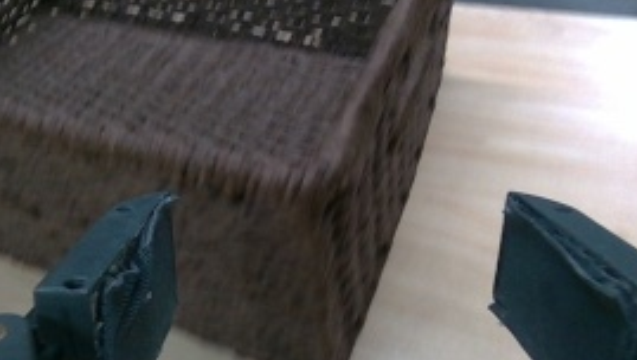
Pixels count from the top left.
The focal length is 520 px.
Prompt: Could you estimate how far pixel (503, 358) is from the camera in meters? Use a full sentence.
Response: Pixel (503, 358) is at a depth of 0.221 m.

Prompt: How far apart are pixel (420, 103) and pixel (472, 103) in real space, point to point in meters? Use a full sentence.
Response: The distance from pixel (420, 103) to pixel (472, 103) is 0.102 m.

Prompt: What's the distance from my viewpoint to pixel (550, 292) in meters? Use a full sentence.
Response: The estimated depth of pixel (550, 292) from the camera is 0.084 m.

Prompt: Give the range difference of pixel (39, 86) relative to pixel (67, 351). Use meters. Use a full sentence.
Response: The camera's distance to pixel (39, 86) is greater than its distance to pixel (67, 351) by 0.309 m.

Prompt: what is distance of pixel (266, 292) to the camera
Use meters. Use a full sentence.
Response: The depth at pixel (266, 292) is 0.180 m.

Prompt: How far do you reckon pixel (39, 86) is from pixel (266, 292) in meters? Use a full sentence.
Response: Pixel (39, 86) and pixel (266, 292) sit about 0.293 m from each other.

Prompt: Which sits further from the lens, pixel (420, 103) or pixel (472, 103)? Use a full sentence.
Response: In terms of distance to the camera, between pixel (472, 103) and pixel (420, 103) the larger belongs to pixel (472, 103).

